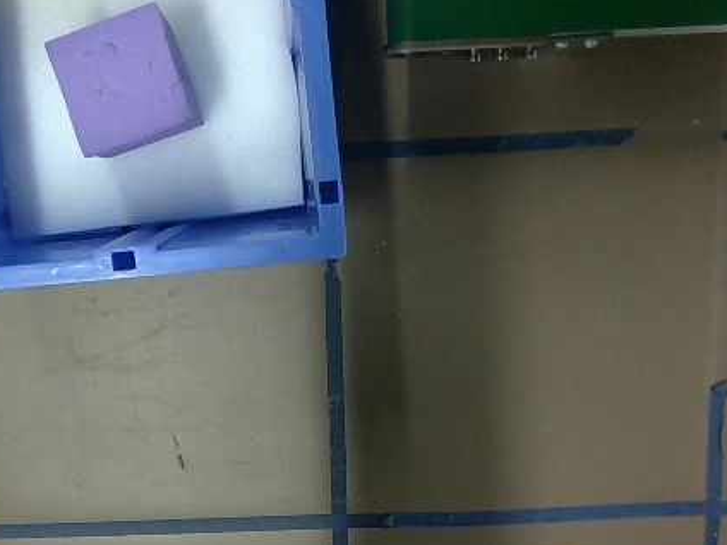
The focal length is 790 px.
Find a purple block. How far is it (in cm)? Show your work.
Location: (119, 67)
Endpoints: (102, 22), (145, 143)
Size in pixels = √((145 − 102)² + (143 − 22)²) = 128 px
Real size ≈ 6.3 cm
Distance from the camera = focal length × real size ÷ size in pixels = 790 × 6.3 ÷ 128 = 38.9 cm
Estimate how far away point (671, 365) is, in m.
0.486
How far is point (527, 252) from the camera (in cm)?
48.0
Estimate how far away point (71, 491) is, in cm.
51.8
